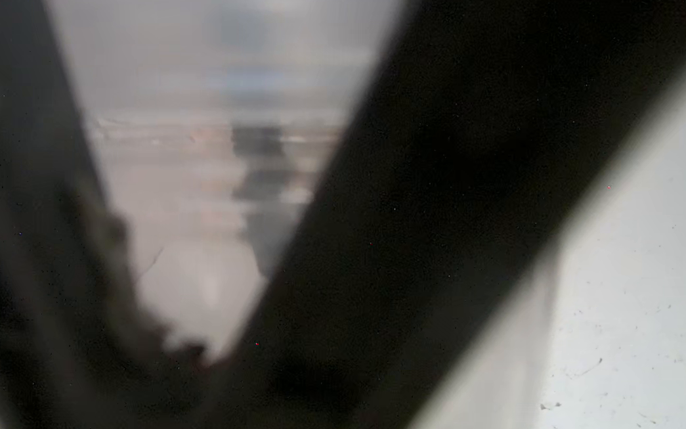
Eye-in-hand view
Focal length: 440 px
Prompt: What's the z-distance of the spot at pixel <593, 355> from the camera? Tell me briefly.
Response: Somewhere near 36.9 centimetres.

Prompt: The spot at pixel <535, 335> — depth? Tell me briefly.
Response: Estimated at 37.6 centimetres.

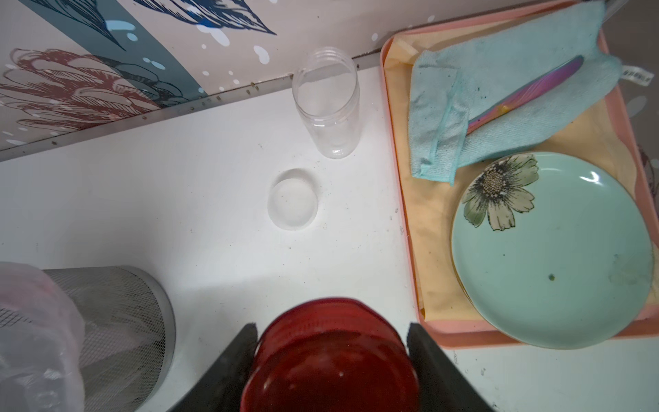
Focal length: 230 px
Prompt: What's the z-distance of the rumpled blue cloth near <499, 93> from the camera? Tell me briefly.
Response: Somewhere near 29.3 centimetres.

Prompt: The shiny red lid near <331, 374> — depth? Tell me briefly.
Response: Estimated at 7.1 centimetres.

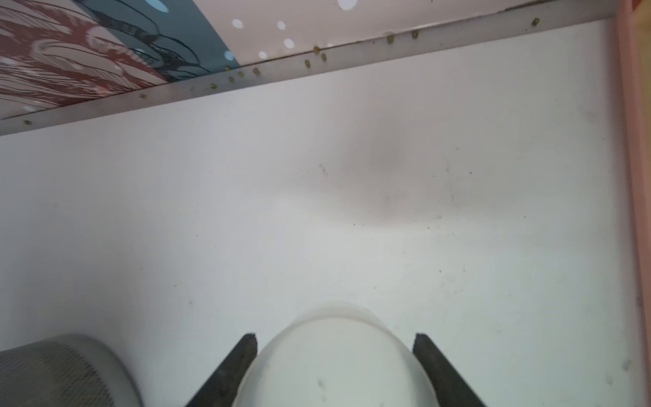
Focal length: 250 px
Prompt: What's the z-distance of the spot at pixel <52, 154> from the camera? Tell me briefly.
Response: Somewhere near 27.4 centimetres.

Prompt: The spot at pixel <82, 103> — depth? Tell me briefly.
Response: Estimated at 30.0 centimetres.

